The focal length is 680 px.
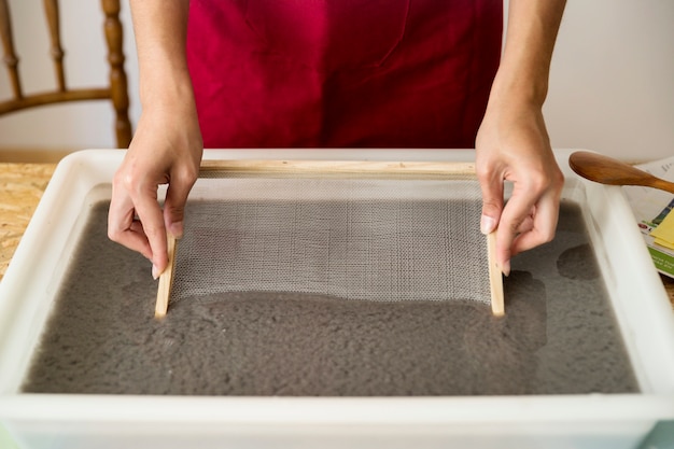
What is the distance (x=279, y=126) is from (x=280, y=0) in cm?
17

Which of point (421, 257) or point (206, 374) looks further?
point (421, 257)

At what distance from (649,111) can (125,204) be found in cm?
146

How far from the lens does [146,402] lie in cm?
53

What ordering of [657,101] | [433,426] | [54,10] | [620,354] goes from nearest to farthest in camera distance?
[433,426], [620,354], [54,10], [657,101]

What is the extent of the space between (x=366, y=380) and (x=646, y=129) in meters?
1.41

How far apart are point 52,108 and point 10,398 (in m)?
1.28

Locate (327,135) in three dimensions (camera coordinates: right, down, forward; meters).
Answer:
(-0.01, -0.13, 0.96)

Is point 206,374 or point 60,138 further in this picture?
point 60,138

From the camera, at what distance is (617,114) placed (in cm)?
172

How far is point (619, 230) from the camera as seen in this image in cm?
71

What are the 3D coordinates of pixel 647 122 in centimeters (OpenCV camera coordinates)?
(79, -26, 172)

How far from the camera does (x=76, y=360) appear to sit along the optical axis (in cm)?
64

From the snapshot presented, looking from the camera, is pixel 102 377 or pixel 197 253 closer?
pixel 102 377

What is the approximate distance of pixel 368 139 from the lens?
97 cm

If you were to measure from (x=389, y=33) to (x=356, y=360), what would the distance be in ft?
1.44

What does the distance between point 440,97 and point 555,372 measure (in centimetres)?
44

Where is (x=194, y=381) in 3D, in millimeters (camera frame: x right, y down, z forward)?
(-129, 142, 615)

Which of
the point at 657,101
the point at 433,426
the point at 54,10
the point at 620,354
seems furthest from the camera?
the point at 657,101

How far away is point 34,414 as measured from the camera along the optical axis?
532 millimetres

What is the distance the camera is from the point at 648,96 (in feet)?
5.50

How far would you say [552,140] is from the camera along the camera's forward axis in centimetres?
178

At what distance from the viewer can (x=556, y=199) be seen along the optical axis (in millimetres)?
657
